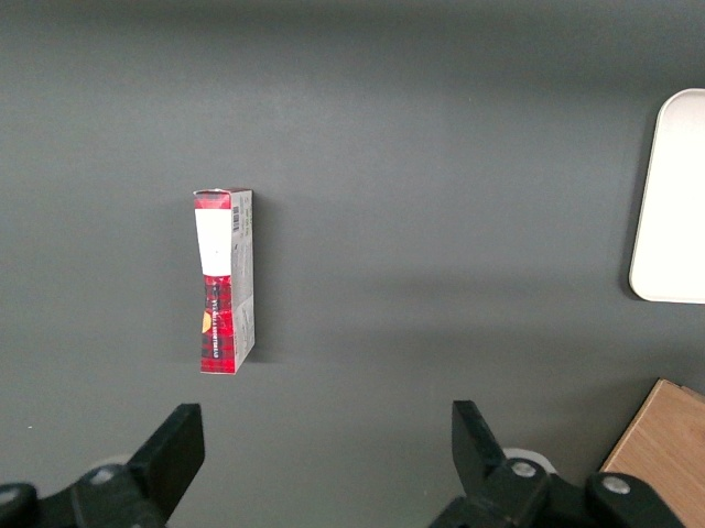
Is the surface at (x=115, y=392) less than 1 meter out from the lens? Yes.
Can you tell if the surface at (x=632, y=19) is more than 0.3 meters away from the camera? Yes.
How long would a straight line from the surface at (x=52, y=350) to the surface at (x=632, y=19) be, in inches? It's about 32.7 inches.
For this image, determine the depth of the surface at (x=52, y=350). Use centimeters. Around 56.5 centimeters.
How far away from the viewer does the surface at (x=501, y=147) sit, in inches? 20.4 inches or so.
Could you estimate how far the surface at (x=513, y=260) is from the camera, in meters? Roughly 0.547 meters from the viewpoint.
